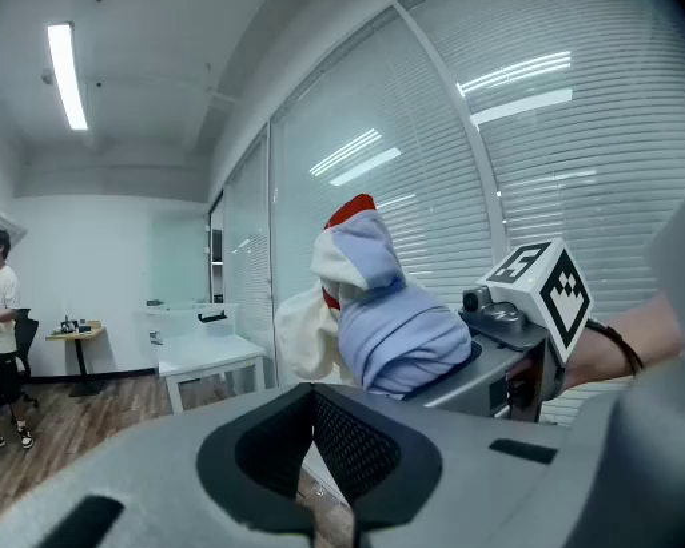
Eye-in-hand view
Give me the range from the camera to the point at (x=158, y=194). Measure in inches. 82.6
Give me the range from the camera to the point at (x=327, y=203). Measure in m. 0.876
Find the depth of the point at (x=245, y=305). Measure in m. 1.511
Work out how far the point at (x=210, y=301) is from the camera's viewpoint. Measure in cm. 253.5
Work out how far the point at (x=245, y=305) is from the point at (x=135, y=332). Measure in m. 1.972
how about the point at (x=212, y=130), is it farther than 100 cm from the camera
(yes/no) Yes.
